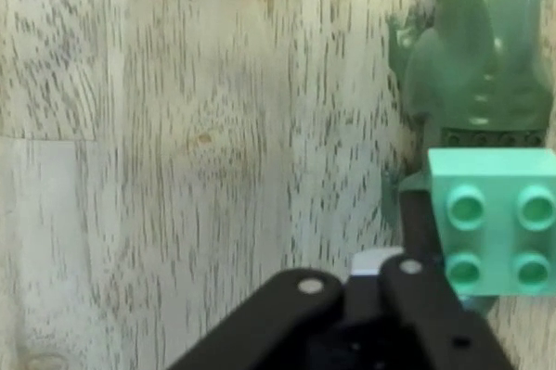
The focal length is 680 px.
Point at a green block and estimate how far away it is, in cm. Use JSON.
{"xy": [499, 186], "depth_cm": 15.7}
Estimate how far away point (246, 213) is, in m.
0.246
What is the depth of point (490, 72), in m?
0.184
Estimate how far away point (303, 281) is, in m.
0.119
